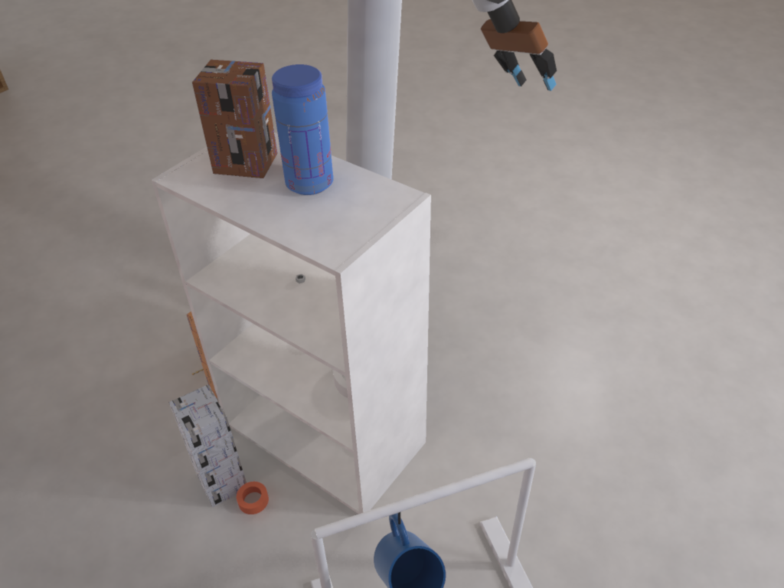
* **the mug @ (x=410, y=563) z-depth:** 96.6 cm
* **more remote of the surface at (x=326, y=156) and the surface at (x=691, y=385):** the surface at (x=691, y=385)
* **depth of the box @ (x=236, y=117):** 88.1 cm
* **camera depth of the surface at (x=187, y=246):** 103.7 cm
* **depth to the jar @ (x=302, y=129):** 83.8 cm
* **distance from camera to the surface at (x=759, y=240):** 167.1 cm
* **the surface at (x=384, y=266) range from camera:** 88.1 cm
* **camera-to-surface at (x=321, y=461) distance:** 124.7 cm
